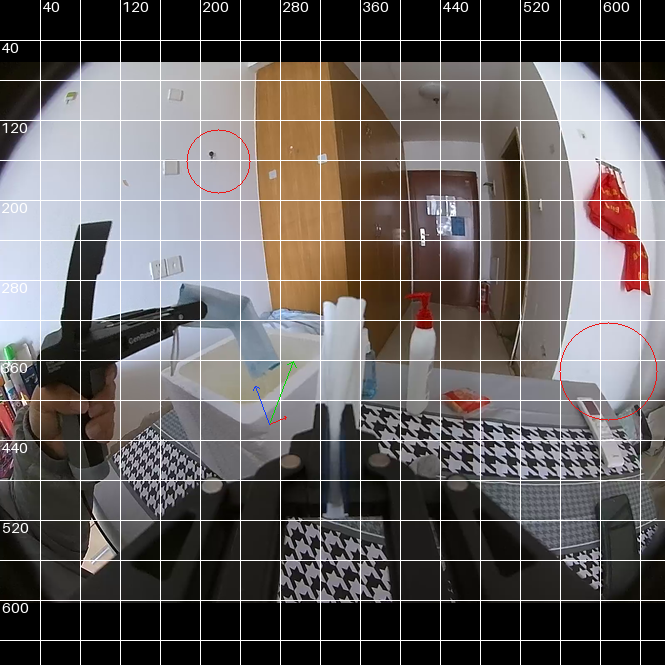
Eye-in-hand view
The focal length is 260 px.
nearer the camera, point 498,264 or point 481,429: point 481,429
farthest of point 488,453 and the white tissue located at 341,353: point 488,453
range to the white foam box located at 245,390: 0.37 m
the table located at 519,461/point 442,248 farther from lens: point 442,248
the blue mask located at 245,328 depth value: 0.28 m
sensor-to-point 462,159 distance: 2.57 m
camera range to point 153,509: 0.23 m
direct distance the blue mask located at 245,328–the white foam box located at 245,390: 0.13 m
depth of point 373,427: 0.39 m
